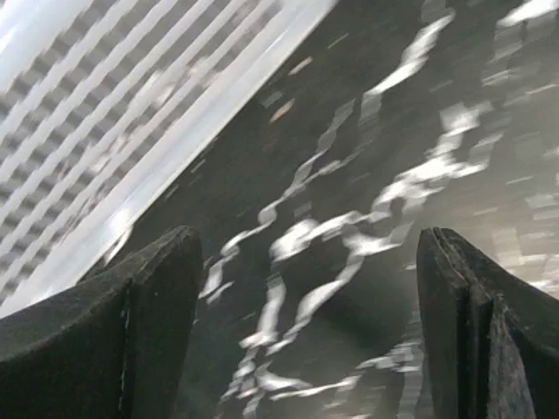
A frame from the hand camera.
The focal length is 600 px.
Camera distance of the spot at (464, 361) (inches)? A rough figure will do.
4 in.
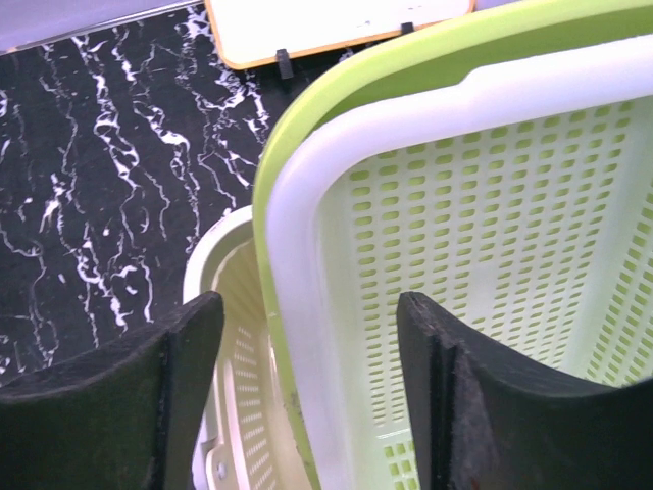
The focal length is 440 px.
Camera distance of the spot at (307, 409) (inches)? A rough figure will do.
7 in.
